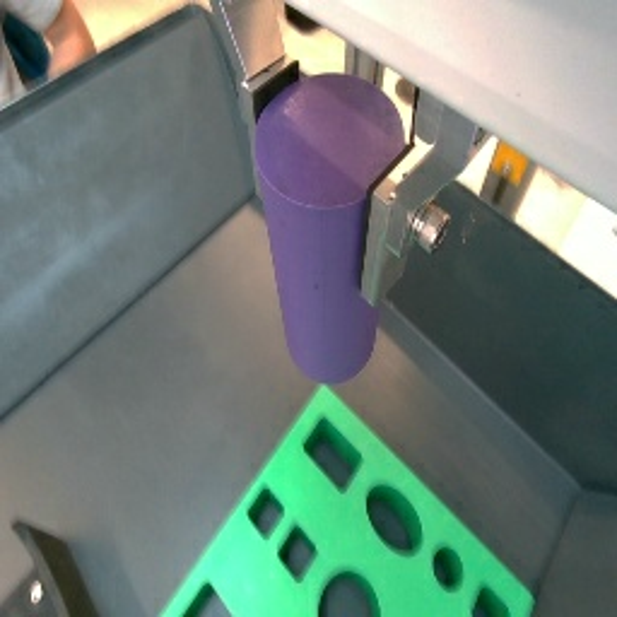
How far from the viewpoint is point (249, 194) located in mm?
606

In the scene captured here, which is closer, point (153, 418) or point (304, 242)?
point (304, 242)

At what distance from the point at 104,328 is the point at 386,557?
1.336 ft

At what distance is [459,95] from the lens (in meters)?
0.074

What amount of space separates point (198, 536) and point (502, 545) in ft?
1.030

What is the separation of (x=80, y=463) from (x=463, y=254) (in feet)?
1.509

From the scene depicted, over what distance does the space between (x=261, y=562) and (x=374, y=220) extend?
0.296 meters

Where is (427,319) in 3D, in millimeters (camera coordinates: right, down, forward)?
(160, 11, 475)

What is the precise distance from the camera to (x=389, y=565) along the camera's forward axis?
1.089ft

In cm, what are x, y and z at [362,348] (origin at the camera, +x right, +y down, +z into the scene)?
(2.8, 1.4, 17.6)

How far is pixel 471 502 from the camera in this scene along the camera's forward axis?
0.402m

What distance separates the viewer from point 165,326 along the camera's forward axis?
50.2 centimetres

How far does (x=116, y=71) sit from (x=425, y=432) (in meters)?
0.497

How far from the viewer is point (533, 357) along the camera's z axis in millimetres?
389

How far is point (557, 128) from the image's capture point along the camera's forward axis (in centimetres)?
6.4

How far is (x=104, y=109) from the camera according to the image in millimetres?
463

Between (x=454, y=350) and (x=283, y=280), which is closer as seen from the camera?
(x=283, y=280)

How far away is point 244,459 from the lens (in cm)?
42.4

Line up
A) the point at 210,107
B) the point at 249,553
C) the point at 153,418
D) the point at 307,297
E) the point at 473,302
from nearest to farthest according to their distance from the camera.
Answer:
the point at 307,297 < the point at 249,553 < the point at 473,302 < the point at 153,418 < the point at 210,107

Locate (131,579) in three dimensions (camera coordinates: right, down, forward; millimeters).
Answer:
(-171, 205, 374)

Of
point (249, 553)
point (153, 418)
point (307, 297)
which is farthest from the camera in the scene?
point (153, 418)

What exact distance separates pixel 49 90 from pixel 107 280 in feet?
0.586

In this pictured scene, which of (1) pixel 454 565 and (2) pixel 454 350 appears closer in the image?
(1) pixel 454 565
